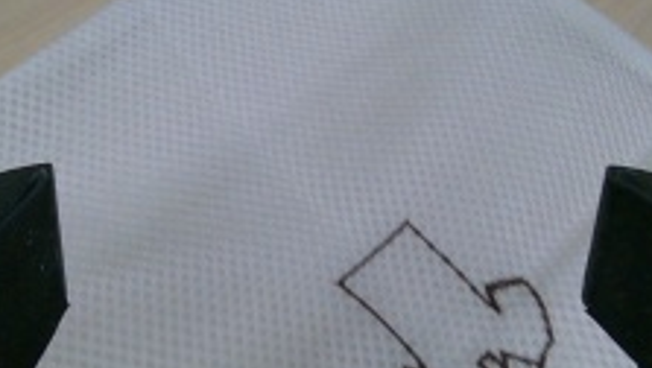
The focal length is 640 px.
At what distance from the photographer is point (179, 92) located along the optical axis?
244 mm

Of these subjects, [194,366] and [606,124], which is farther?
[606,124]

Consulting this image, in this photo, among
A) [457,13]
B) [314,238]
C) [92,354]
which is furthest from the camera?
[457,13]

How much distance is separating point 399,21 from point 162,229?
0.13m

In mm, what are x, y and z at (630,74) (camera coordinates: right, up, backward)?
(122, 44, -265)

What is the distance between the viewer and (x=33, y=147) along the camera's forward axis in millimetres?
227

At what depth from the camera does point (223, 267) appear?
21.1 cm

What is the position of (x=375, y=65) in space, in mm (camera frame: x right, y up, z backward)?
(19, 48, -258)

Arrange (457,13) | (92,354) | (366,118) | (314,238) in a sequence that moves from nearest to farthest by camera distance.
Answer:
1. (92,354)
2. (314,238)
3. (366,118)
4. (457,13)

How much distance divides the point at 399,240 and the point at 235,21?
11.6 centimetres

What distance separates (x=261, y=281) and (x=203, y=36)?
0.359 ft

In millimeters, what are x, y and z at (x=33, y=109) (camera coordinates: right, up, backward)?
(-112, 28, -235)

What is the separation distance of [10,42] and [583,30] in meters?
0.24

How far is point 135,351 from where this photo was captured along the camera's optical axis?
7.64 inches

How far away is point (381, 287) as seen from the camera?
211mm

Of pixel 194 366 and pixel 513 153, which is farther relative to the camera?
pixel 513 153

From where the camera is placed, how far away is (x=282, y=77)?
0.25m

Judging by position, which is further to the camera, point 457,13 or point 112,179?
point 457,13

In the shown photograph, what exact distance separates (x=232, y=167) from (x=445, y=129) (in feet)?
0.27

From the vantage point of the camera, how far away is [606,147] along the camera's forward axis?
24.7 cm

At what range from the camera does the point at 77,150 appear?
0.23 m

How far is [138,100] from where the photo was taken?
0.24m

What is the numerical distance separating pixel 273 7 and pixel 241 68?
36mm
